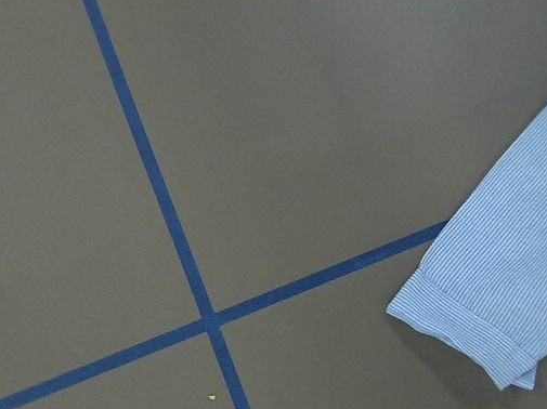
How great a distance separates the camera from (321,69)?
1.322 ft

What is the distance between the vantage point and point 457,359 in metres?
0.369

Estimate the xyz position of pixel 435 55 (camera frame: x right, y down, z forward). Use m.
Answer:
(0.131, -0.120, 0.410)

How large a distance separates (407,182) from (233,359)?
0.188m

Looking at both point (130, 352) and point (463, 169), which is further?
point (463, 169)

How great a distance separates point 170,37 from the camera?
402 millimetres

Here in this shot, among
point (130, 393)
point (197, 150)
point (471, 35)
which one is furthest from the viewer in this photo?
point (471, 35)

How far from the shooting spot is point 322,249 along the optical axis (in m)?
0.378

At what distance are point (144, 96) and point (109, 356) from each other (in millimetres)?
196

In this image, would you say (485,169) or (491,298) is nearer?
(491,298)

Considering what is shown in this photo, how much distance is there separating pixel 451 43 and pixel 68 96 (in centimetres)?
30.5

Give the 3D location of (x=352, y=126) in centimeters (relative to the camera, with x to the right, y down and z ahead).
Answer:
(6.2, -6.1, 39.6)

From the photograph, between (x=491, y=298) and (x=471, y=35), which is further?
(x=471, y=35)

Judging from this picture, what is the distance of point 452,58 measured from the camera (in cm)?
41.0

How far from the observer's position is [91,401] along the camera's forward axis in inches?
13.84

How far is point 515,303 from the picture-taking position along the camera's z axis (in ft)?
1.216

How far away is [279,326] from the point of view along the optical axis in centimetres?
36.7

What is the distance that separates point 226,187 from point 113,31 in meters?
0.153

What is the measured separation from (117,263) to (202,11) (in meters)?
0.209

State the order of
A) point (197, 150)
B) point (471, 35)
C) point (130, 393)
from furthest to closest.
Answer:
point (471, 35) > point (197, 150) > point (130, 393)

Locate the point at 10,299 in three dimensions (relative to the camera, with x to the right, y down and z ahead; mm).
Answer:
(-189, 68, 361)

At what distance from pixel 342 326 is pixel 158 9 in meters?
0.285

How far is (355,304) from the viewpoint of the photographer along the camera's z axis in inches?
14.65
